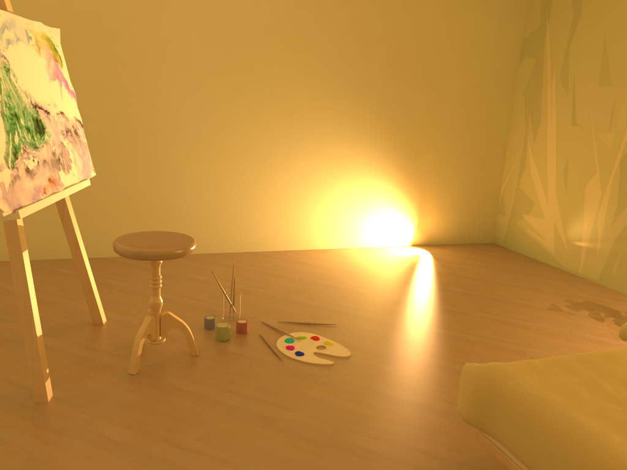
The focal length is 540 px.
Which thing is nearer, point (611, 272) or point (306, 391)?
point (306, 391)

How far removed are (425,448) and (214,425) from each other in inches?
30.1

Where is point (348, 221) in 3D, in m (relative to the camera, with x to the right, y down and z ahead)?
(0.29, -0.11, 4.52)

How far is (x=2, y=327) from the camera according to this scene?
2.67 meters

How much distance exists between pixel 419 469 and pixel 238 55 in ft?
10.1

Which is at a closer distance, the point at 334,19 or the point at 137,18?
the point at 137,18

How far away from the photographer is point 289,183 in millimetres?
4266

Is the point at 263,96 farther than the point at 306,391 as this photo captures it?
Yes

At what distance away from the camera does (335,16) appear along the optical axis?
160 inches

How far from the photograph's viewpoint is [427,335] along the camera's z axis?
2903 mm

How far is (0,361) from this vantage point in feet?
7.69

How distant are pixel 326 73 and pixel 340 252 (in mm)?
1411

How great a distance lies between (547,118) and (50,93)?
3702mm

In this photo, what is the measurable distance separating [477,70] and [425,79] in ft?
1.65

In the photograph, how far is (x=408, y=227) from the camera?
4.74 m

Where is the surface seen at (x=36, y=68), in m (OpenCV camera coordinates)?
(-1.17, -0.70, 2.30)

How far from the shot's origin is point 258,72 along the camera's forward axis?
3.97 m

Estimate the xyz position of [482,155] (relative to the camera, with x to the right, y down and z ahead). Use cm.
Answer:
(150, -70, 483)

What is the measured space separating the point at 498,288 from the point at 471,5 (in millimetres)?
2344

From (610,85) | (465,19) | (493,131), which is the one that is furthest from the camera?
(493,131)

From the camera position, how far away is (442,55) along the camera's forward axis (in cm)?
446

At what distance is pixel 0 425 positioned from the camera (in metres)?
1.90

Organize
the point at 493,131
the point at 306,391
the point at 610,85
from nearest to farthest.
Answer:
the point at 306,391, the point at 610,85, the point at 493,131
